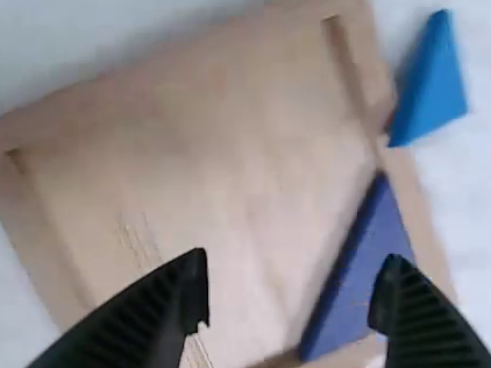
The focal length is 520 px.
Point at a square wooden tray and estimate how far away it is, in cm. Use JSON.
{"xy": [235, 143], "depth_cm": 15.8}
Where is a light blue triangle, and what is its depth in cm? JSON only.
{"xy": [432, 99], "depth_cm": 16.4}
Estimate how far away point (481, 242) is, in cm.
18.3
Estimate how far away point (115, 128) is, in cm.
15.2
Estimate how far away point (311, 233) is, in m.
0.168
